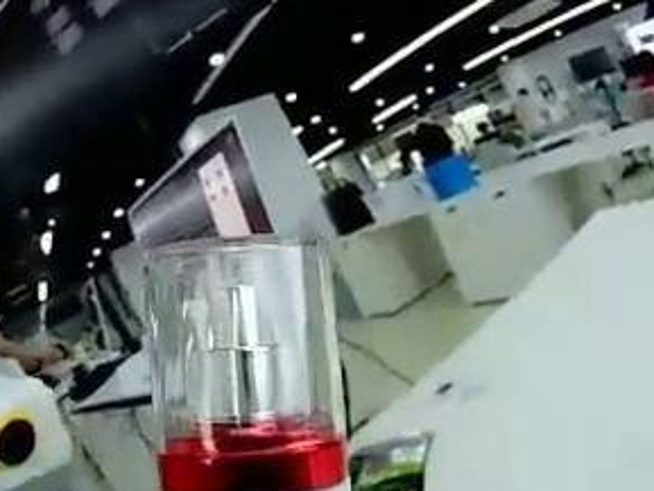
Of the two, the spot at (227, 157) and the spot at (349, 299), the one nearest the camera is the spot at (227, 157).
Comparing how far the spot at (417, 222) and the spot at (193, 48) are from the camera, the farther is the spot at (417, 222).
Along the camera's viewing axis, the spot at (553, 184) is 269 centimeters out.
